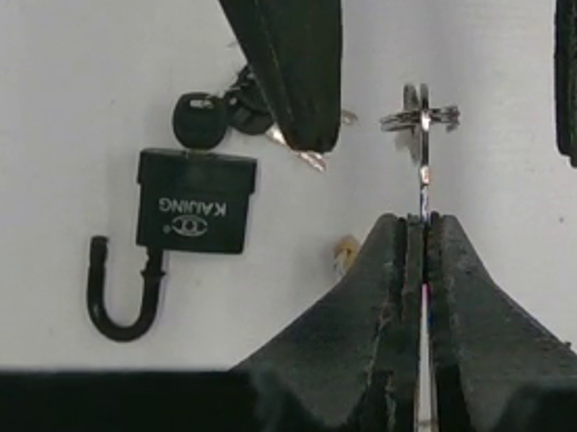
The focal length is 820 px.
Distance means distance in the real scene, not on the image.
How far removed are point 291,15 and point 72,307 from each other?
0.362m

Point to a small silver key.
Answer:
(421, 172)

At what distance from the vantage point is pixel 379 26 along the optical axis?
0.416 meters

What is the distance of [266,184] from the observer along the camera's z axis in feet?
1.421

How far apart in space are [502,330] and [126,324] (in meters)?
0.378

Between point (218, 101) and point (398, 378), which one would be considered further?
point (218, 101)

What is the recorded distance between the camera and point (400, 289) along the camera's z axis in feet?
0.343

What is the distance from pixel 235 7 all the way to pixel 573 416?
0.090 m

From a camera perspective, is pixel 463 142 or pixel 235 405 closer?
pixel 235 405

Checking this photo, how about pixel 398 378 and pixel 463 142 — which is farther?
pixel 463 142

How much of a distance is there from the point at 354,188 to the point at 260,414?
0.394m

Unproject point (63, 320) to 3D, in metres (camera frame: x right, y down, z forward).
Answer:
(-0.114, 0.053, 0.456)

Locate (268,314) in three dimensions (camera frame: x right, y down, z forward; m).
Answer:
(-0.009, 0.050, 0.440)

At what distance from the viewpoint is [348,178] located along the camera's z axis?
0.427 metres

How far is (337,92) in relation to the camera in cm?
13.8

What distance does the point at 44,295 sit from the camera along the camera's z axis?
0.456 meters

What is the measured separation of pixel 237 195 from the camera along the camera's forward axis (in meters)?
0.414

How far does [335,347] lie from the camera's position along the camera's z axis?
8.8 cm

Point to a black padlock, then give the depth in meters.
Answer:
(195, 199), 0.412 meters
